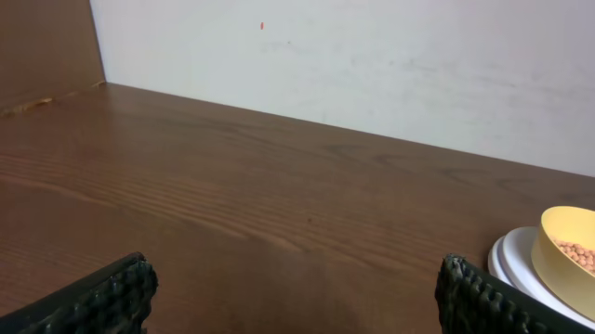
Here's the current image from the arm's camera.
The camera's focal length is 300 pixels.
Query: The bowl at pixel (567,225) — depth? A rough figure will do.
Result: Close to 31 cm.
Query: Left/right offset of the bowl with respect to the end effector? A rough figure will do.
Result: 28 cm to the right or so.
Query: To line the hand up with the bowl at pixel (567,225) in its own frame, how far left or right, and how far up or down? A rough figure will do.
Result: Shift 28 cm to the right and 12 cm down.
